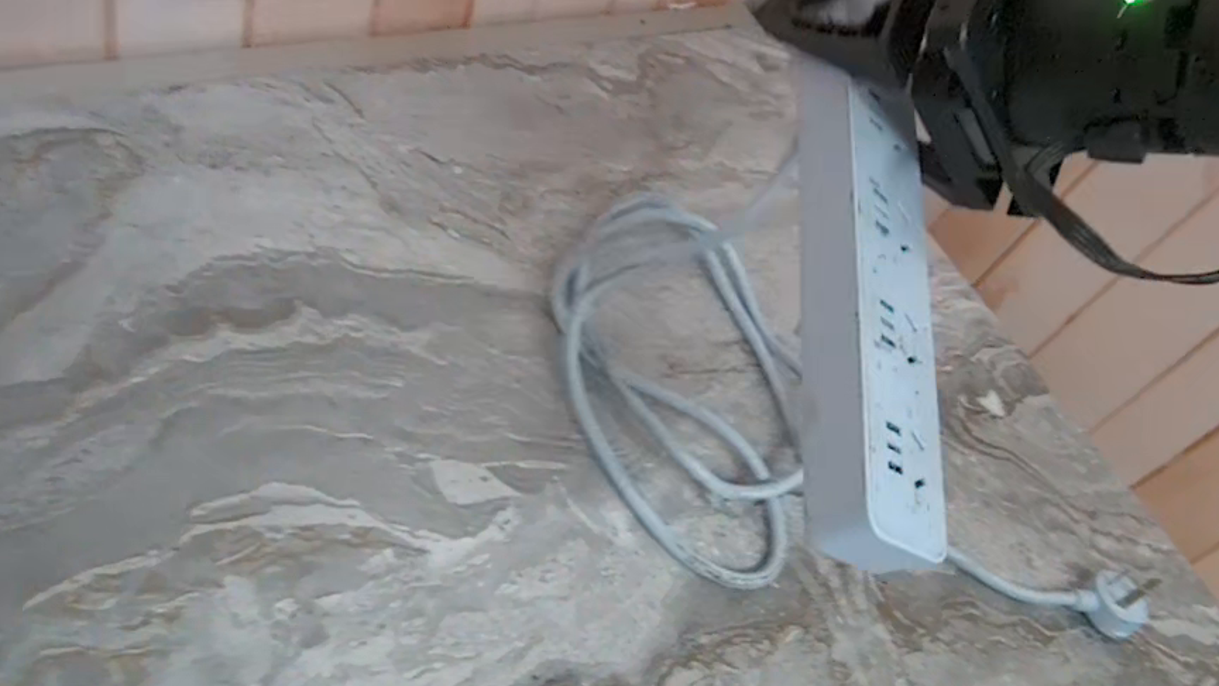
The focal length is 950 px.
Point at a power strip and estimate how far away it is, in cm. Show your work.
Position in the image: (869, 384)
Edge pixels: (847, 75), (879, 572)
Size in the image = √((879 - 847)² + (572 - 75)²) = 498 px
True size ≈ 16.8 cm
Distance = focal length × true size / size in the image = 950 × 16.8 / 498 = 32.0 cm
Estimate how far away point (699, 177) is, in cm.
56.7
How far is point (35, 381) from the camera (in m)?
0.327
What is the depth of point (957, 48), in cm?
28.0
